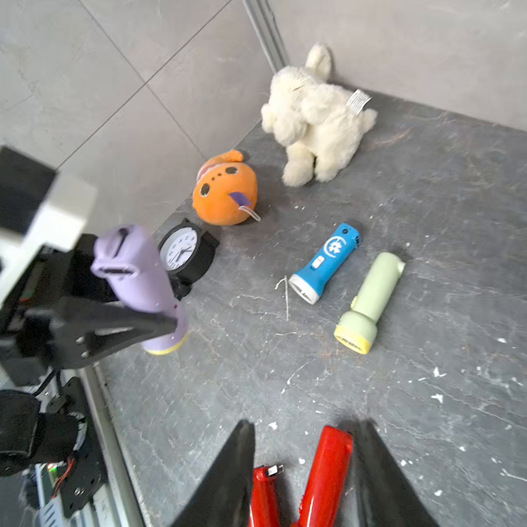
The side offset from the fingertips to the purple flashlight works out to 113 mm left.
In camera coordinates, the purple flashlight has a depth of 195 mm.
